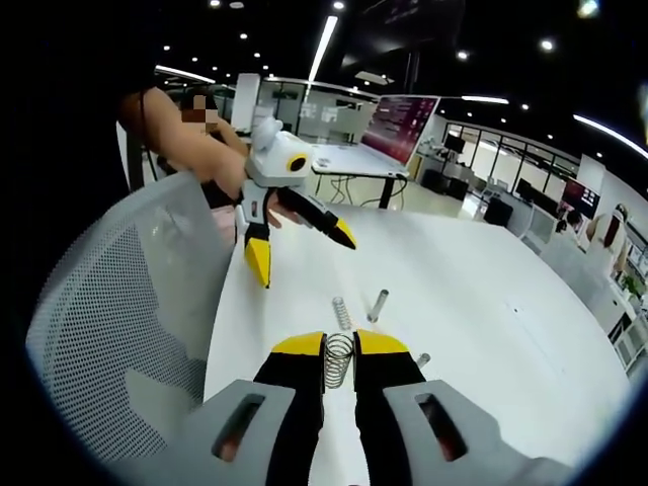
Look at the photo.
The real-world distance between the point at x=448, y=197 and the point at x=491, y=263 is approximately 463.9 centimeters.
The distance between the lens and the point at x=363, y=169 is 51.7 centimeters.
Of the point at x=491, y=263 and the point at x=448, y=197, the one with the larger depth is the point at x=448, y=197.
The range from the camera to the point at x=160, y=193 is 21.5 centimeters.
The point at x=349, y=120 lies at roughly 523.0 centimeters from the camera.
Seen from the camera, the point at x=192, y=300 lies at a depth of 24.0 centimeters.
